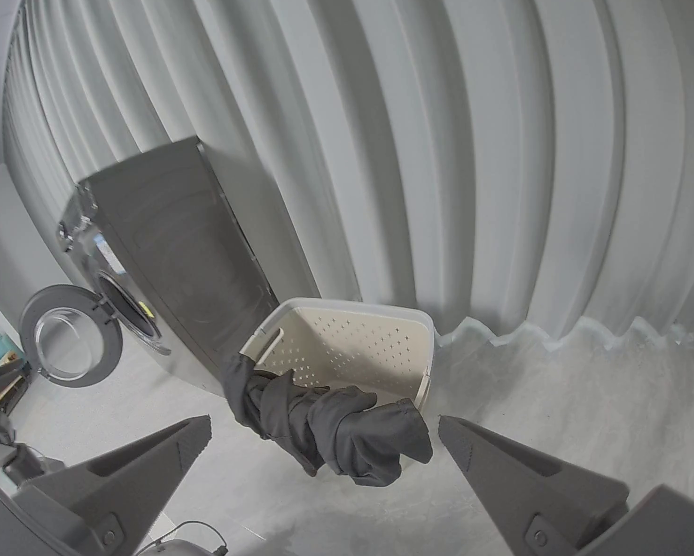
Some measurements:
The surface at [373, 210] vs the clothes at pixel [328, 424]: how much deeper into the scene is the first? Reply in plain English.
The distance from the camera to the surface at [373, 210] exceeds that to the clothes at pixel [328, 424] by 291 millimeters.
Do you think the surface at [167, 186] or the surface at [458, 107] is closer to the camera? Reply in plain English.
From the camera's viewpoint, the closer of the surface at [167, 186] and the surface at [458, 107] is the surface at [458, 107].
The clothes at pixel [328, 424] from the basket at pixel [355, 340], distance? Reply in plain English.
The distance from the clothes at pixel [328, 424] to the basket at pixel [355, 340] is 288 millimeters.
